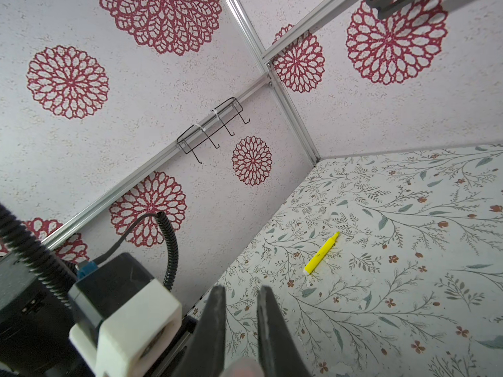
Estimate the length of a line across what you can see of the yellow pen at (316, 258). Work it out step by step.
Real size ≈ 12.3 cm
Endpoints: (304, 274), (338, 231)
Size in the image = sqrt((338 - 304)^2 + (274 - 231)^2) = 55 px
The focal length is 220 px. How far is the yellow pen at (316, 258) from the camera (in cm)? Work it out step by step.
Depth = focal length * real size / size in the image = 220 * 12.3 / 55 = 49.2 cm
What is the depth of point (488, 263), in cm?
31.7
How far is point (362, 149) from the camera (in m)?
0.755
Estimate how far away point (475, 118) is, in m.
0.497
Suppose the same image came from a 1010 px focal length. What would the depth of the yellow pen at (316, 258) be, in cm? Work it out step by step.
Depth = focal length * real size / size in the image = 1010 * 12.3 / 55 = 225.9 cm
